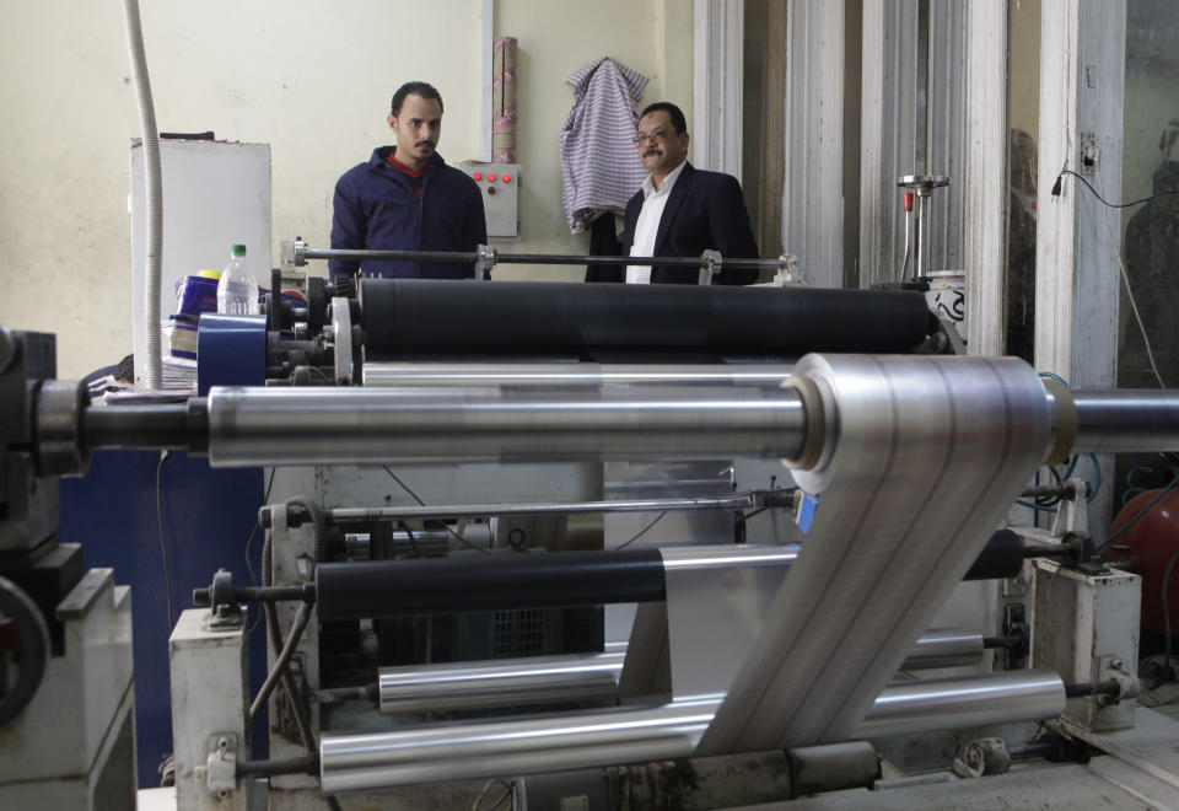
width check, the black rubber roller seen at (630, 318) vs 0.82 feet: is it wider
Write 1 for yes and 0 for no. 0
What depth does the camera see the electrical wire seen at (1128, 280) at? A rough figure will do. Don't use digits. fourteen feet
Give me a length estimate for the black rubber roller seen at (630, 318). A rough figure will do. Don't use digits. four feet
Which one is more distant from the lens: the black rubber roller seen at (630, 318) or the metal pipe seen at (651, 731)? the black rubber roller
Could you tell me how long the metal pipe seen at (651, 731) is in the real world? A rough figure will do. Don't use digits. four feet
